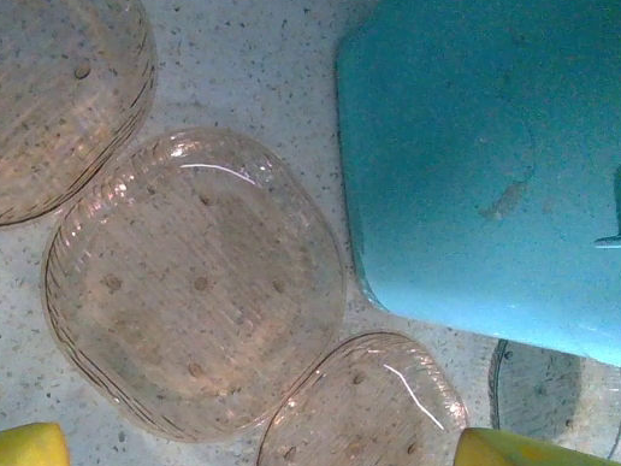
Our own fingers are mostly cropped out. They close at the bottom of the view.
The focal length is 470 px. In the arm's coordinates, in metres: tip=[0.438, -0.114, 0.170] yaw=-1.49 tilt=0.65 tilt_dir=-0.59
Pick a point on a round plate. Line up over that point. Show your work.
Round plate: at (5, 96)
Spot straight below the gripper: (127, 354)
Gap right in the picture: about -0.057 m
Gap up in the picture: about 0.119 m
Picture right, in the arm's axes = (cos(yaw), sin(yaw)) = (cos(-1.49), sin(-1.49)) = (0.081, -0.997)
Picture up, in the arm's axes = (-sin(yaw), cos(yaw)) = (0.997, 0.081)
Move = gap right * picture right + gap up * picture up = -0.057 * (0.081, -0.997) + 0.119 * (0.997, 0.081) = (0.114, 0.066) m
New position = tip + move = (0.438, -0.114) + (0.114, 0.066) = (0.552, -0.048) m
Distance to move = sqrt(0.114^2 + 0.066^2) = 0.132 m
Lined up before the move (within 0.02 m)? 0.132 >= 0.02, so no
